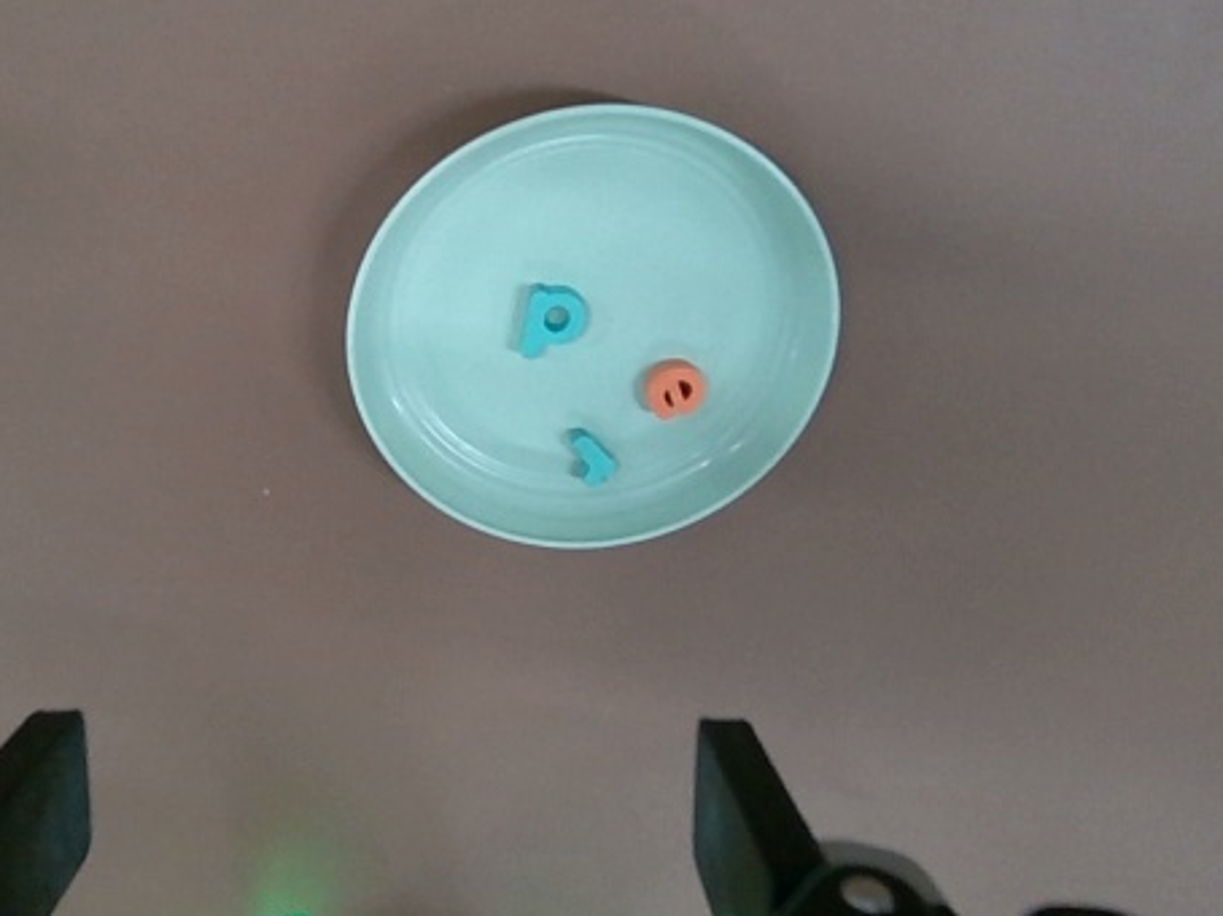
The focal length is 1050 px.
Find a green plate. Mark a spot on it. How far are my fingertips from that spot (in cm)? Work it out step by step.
Where the fingertips would meet: pixel (401, 742), depth ~ 16.4 cm
Green plate: pixel (639, 208), depth ~ 41.5 cm
Ahead = object depth - fingertip depth = 41.5 - 16.4 = 25.1 cm
Right of the fingertips ~ 7.8 cm
Down from the fingertips ~ -12.1 cm
Total distance = sqrt(ahead**2 + right**2 + down**2) = sqrt(25.1**2 + 7.8**2 + (-12.1)**2) = 28.9 cm
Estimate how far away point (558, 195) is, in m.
0.41
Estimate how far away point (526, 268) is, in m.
0.43
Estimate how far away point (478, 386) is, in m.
0.45
